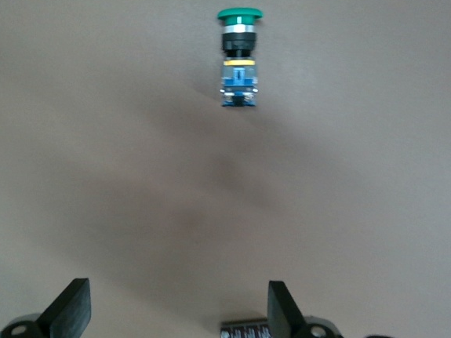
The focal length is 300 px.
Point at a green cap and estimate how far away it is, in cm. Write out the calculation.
Location: (234, 16)
Edges: (217, 17), (262, 15)
Apparent span = sqrt((262 - 217)**2 + (17 - 15)**2) = 45 px
Actual span ~ 3.7 cm
Depth = focal length * actual span / apparent span = 300 * 3.7 / 45 = 24.7 cm
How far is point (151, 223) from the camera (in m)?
0.343
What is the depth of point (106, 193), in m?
0.337
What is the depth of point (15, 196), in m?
0.351
